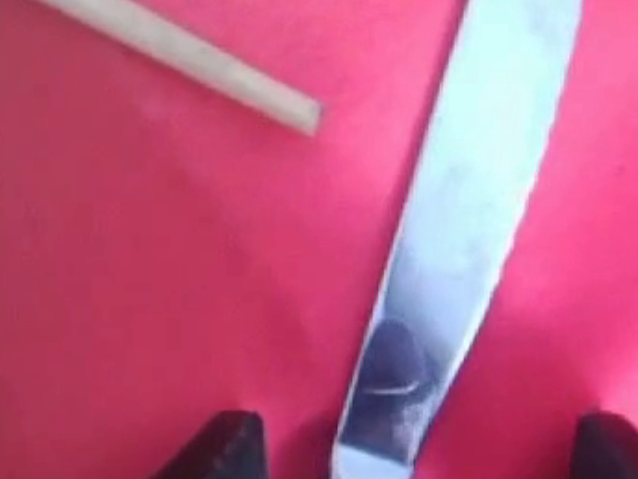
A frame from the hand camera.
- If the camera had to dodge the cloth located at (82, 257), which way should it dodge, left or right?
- right
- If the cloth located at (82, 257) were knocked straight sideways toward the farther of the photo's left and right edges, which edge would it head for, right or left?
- right
